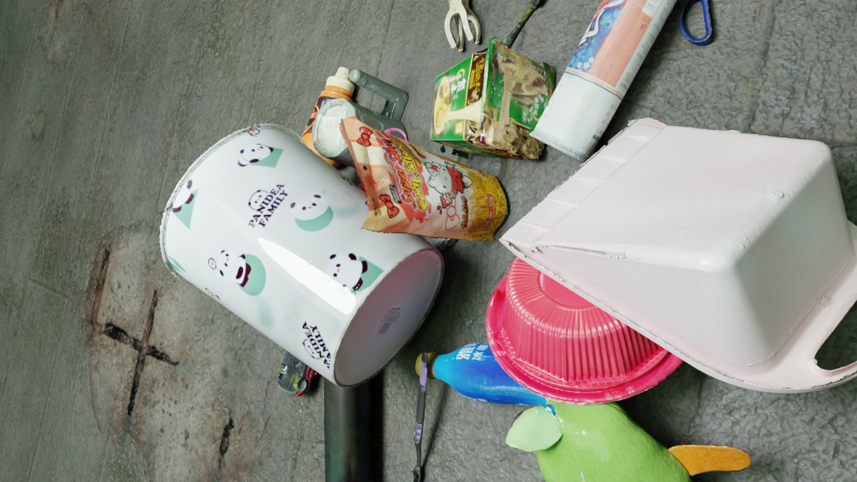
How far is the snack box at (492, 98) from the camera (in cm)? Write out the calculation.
Edge pixels: (434, 92), (553, 92)
True span ≈ 13.7 cm
Span in pixels = 553 - 434 = 119 px
Focal length ≈ 610 px
Depth = focal length · true span / span in pixels = 610 · 13.7 / 119 = 70.2 cm
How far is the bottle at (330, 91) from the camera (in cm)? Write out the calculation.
Edge pixels: (344, 66), (325, 161)
True span ≈ 14.0 cm
Span in pixels = √((344 - 325)² + (161 - 66)²) = 97 px
Depth = focal length · true span / span in pixels = 610 · 14.0 / 97 = 88.0 cm
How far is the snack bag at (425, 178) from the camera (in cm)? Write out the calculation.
Edge pixels: (343, 137), (508, 207)
True span ≈ 19.7 cm
Span in pixels = √((508 - 343)² + (207 - 137)²) = 179 px
Depth = focal length · true span / span in pixels = 610 · 19.7 / 179 = 67.1 cm
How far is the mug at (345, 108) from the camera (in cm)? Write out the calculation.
Edge pixels: (302, 136), (407, 136)
True span ≈ 14.0 cm
Span in pixels = 407 - 302 = 105 px
Depth = focal length · true span / span in pixels = 610 · 14.0 / 105 = 81.3 cm
